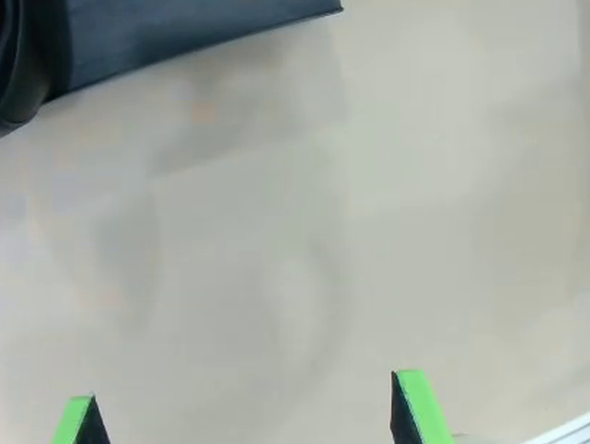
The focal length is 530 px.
In this image, the depth of the point at x=455, y=60 is roughly 35.0 centimeters.
Seen from the camera, the point at x=215, y=293 lies at a depth of 36.1 centimeters.
Looking at the point at x=215, y=386 and the point at x=121, y=90, what sits nearer the lens is the point at x=121, y=90.
Looking through the camera, the point at x=337, y=155 is about 35.3 centimeters away.
